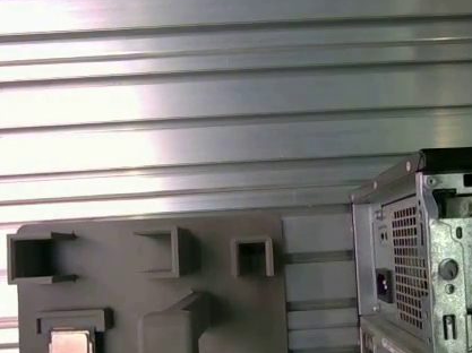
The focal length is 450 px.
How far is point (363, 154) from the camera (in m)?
0.382
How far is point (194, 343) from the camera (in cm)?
23.4
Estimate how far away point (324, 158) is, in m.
0.381
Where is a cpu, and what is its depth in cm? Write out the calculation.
Location: (69, 350)
Edges: (49, 351), (93, 351)
Size in pixels = 93 - 49 = 44 px
True size ~ 3.5 cm
Depth = focal length * true size / size in pixels = 450 * 3.5 / 44 = 35.8 cm
